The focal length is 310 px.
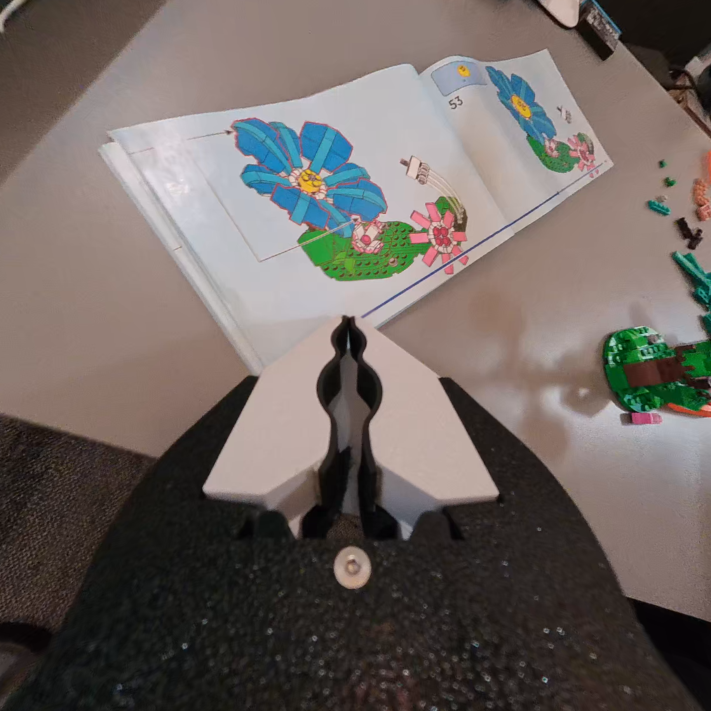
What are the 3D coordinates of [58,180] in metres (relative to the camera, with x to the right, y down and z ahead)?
(-0.116, -0.069, 0.118)

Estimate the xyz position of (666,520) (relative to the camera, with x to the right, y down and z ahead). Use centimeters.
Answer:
(22.2, 11.8, 23.2)

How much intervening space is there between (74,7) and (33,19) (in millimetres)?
18

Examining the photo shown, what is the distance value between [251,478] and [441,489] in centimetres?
4.0

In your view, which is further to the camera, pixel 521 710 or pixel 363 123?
pixel 363 123

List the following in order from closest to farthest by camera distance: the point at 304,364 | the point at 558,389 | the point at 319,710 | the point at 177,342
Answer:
1. the point at 319,710
2. the point at 304,364
3. the point at 177,342
4. the point at 558,389

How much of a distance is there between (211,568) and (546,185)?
305 millimetres

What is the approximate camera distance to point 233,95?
155 millimetres

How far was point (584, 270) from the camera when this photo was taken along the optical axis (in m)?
0.254

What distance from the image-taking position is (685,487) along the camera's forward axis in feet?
0.821

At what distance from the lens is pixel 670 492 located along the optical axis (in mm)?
241

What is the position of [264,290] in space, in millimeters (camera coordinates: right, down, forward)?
(-42, -30, 141)

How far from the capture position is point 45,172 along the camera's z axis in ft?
0.383

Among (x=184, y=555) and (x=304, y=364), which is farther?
(x=304, y=364)

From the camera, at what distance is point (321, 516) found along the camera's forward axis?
137 mm

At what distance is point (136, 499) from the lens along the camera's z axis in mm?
63

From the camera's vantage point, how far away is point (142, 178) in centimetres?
12.9

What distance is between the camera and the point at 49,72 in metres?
0.123

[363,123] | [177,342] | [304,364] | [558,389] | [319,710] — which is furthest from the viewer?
[558,389]

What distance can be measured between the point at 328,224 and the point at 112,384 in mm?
118

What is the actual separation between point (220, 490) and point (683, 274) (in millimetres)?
458

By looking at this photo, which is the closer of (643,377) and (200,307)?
(200,307)

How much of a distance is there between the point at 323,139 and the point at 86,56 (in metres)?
0.106
